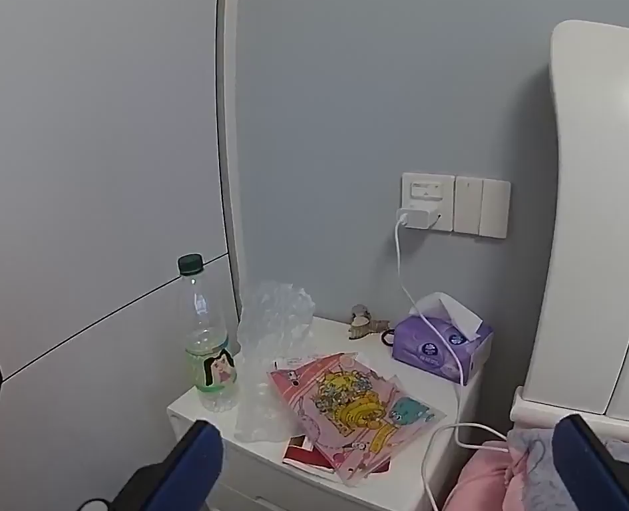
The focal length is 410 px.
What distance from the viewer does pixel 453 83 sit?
22.97 inches

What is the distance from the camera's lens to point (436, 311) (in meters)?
0.62

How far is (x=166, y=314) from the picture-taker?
739mm

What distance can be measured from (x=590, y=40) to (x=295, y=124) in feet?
1.70

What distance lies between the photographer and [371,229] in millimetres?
718

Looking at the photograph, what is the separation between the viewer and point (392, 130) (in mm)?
656

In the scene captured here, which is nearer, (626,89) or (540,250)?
(626,89)

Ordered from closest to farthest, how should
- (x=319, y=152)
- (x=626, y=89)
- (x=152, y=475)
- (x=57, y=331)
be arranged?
(x=152, y=475)
(x=626, y=89)
(x=57, y=331)
(x=319, y=152)

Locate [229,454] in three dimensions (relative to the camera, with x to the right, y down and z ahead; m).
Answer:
(-0.129, 0.276, 0.526)

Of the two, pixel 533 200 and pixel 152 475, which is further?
pixel 533 200

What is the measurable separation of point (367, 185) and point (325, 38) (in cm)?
28.8

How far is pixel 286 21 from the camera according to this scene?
2.286 feet

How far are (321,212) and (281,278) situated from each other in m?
0.17

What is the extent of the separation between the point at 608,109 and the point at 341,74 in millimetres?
445

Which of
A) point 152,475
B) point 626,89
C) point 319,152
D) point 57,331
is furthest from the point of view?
point 319,152

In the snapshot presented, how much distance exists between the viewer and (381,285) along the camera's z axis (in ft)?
2.42

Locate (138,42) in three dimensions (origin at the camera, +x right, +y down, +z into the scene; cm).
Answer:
(-30.7, -36.5, 58.1)

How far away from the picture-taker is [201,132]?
0.75 m

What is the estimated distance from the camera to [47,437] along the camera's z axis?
0.51 m

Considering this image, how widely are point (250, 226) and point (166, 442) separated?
48.0 centimetres

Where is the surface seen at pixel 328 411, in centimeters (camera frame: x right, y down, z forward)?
(1.5, 20.4, 51.2)

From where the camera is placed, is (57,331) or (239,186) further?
(239,186)

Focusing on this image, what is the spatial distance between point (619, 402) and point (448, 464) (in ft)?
0.82
